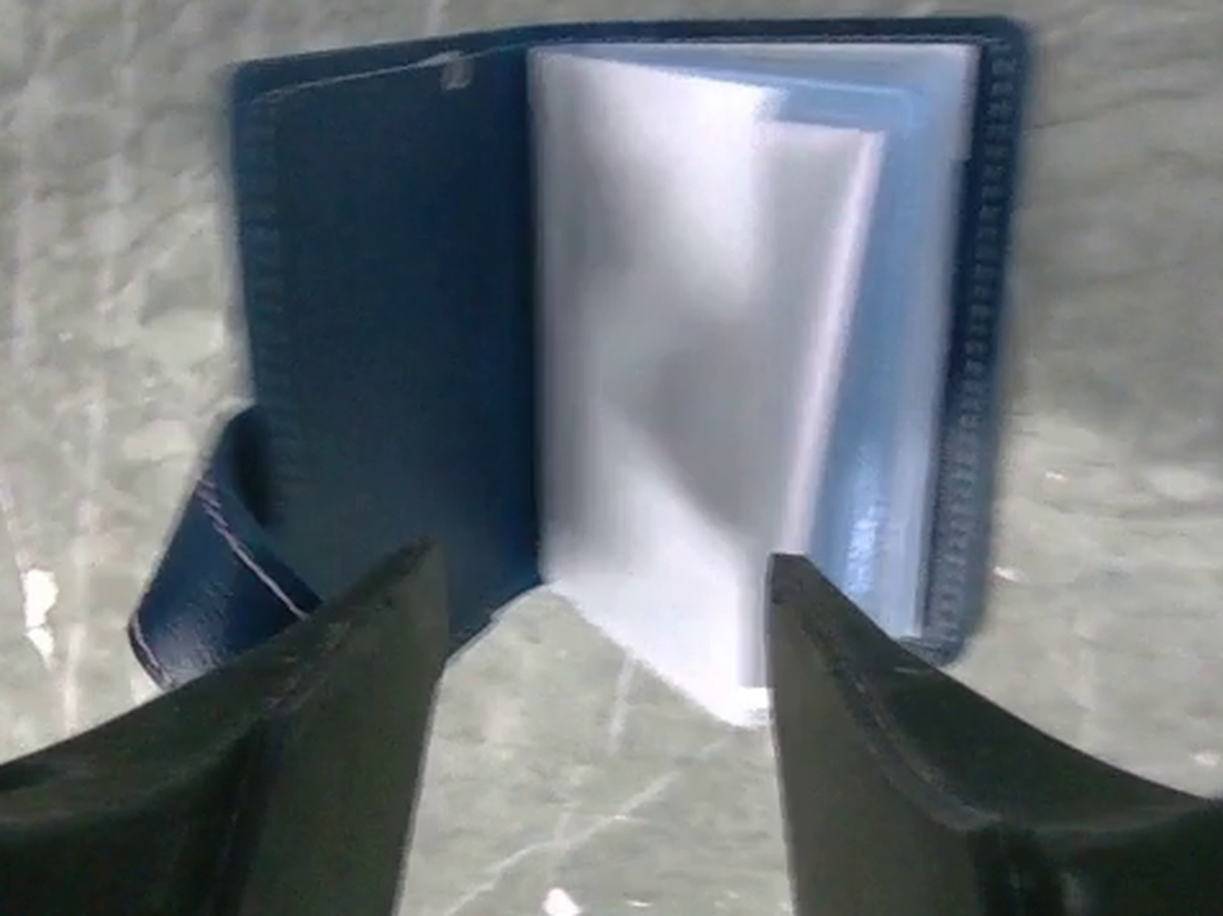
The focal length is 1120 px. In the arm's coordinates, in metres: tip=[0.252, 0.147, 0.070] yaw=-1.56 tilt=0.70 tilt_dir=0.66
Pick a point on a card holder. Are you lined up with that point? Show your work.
Card holder: at (385, 142)
Going straight down, the gripper lands at: (679, 510)
Error right in the image ≈ -0.030 m
Error up in the image ≈ 0.055 m
Image right, in the arm's axes = (cos(yaw), sin(yaw)) = (cos(-1.56), sin(-1.56)) = (0.011, -1.000)
Image up, in the arm's axes = (-sin(yaw), cos(yaw)) = (1.000, 0.011)
Move = error right × image right + error up × image up = -0.030 × (0.011, -1.000) + 0.055 × (1.000, 0.011) = (0.055, 0.031) m
Target = tip + move = (0.252, 0.147) + (0.055, 0.031) = (0.307, 0.178) m
Distance to move = √(0.055² + 0.031²) = 0.063 m
Lined up (within 0.02 m)? 0.063 ≥ 0.02, so no
